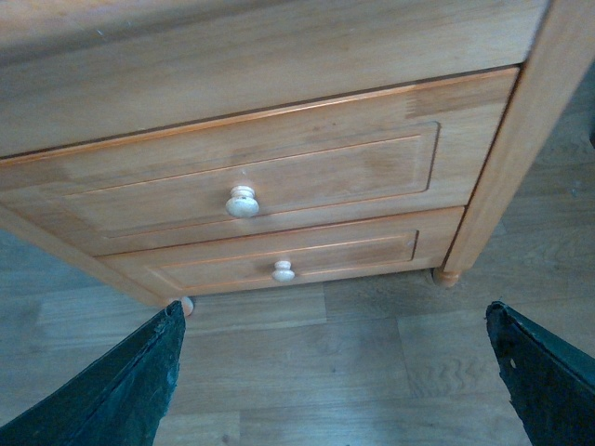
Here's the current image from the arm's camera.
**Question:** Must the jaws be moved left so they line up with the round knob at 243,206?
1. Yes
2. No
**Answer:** 1

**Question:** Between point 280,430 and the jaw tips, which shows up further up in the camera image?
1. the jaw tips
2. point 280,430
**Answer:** 1

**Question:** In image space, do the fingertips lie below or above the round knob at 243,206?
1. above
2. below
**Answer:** 2

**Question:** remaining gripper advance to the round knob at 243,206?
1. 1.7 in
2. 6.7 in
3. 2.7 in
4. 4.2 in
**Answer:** 2

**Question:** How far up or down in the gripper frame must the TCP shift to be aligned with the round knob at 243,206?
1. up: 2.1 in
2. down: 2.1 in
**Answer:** 2

